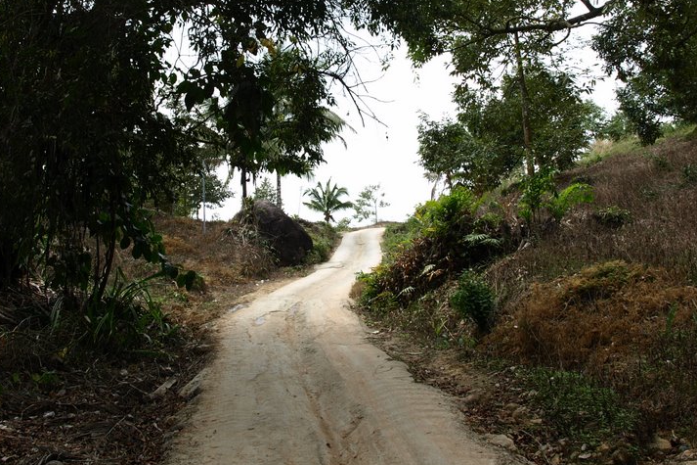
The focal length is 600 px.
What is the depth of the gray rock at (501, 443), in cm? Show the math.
Opposite edges: (485, 436), (516, 446)
Physical size ≈ 27.0 cm
Apparent size = √((516 - 485)² + (446 - 436)²) = 33 px
Depth = focal length · physical size / apparent size = 600 · 27.0 / 33 = 490.9 cm
